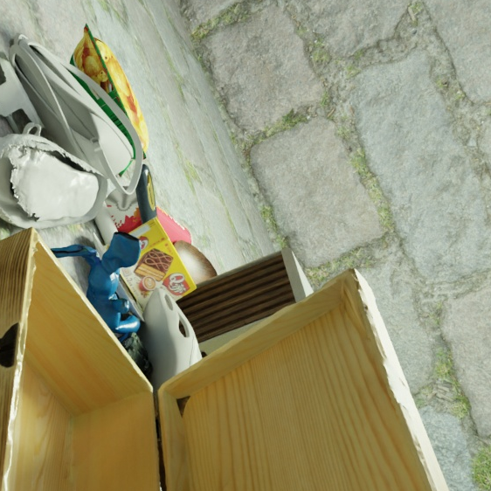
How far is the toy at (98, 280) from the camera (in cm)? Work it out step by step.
Endpoints: (56, 247), (124, 340)
Actual size ≈ 13.5 cm
Size in pixels = √((124 - 56)² + (340 - 247)²) = 115 px
Focal length ≈ 800 px
Distance from the camera = focal length × actual size / size in pixels = 800 × 13.5 / 115 = 93.9 cm
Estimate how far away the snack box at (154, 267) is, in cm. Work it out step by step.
Endpoints: (138, 225), (179, 299)
Actual size ≈ 11.8 cm
Size in pixels = √((179 - 138)² + (299 - 225)²) = 85 px
Distance from the camera = focal length × actual size / size in pixels = 800 × 11.8 / 85 = 111.1 cm
